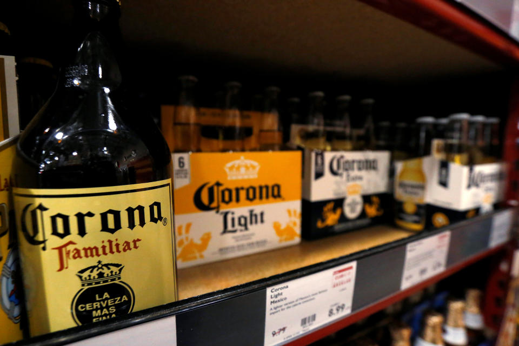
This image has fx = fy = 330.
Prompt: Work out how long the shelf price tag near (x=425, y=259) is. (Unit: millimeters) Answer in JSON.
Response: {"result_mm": 104}

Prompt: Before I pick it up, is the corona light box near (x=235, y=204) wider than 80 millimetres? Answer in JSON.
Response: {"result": true}

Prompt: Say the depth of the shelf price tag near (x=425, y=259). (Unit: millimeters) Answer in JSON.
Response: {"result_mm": 445}

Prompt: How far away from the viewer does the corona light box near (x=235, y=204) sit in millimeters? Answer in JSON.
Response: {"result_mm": 429}

